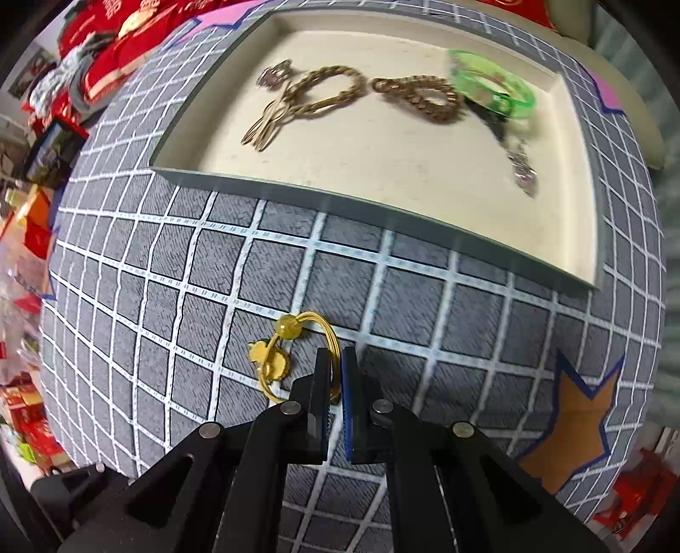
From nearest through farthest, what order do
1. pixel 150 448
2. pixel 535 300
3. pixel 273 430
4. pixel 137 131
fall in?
pixel 273 430 → pixel 535 300 → pixel 150 448 → pixel 137 131

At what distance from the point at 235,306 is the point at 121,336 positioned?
0.117m

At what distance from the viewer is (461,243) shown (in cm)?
11.7

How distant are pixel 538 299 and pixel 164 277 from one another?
242mm

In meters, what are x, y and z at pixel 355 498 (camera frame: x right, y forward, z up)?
(0.014, 0.126, -0.130)

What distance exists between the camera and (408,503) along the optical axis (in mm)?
42

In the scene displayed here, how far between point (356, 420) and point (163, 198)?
19.6 cm

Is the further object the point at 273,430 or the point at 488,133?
the point at 488,133

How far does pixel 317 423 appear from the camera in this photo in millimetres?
73

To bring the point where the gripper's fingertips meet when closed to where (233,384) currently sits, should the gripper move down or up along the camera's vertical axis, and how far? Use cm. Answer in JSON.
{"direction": "down", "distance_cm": 1.9}

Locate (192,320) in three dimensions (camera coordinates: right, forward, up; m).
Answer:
(-0.089, 0.147, -0.019)

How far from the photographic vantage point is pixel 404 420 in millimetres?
71

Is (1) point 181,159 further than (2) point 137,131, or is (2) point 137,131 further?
(2) point 137,131

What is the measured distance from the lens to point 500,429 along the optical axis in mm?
118

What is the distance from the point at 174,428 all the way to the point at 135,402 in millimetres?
45

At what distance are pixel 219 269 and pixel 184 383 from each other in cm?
8.0

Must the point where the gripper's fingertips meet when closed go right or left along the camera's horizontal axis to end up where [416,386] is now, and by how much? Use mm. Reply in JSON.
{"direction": "right", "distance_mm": 43}

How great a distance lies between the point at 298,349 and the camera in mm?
138

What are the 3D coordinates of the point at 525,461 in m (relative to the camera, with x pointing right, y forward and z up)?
(0.130, 0.111, -0.115)

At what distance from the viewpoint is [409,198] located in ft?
0.440

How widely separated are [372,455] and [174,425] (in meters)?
0.157

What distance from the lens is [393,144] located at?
0.451 feet

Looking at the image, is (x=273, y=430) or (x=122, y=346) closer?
(x=273, y=430)

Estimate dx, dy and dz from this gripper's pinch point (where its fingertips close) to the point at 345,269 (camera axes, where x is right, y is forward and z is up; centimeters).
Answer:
(0.5, 0.9, 4.7)

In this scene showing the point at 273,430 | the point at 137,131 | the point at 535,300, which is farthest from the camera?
the point at 137,131

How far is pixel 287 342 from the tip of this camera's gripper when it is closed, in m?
0.029

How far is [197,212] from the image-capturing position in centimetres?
15.4
